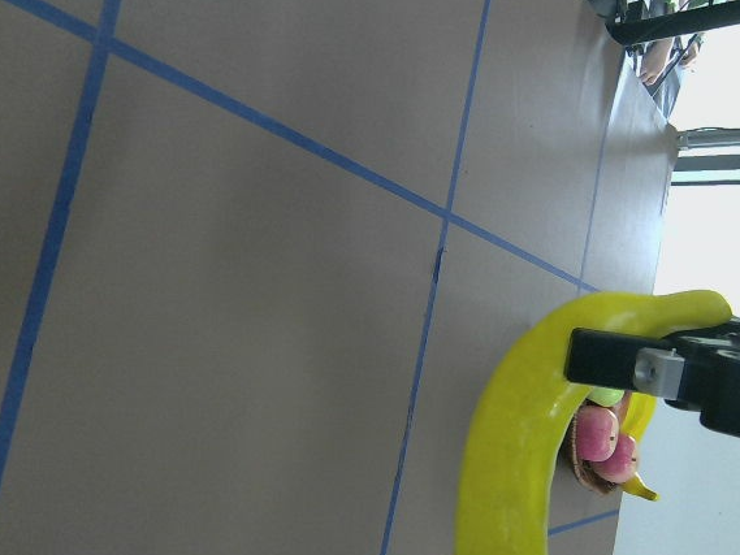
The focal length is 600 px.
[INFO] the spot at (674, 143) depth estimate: 1.25m
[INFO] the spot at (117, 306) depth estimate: 0.38m
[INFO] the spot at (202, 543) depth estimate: 0.45m
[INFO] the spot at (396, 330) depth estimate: 0.60m
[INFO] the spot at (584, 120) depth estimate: 0.91m
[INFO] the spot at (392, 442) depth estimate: 0.61m
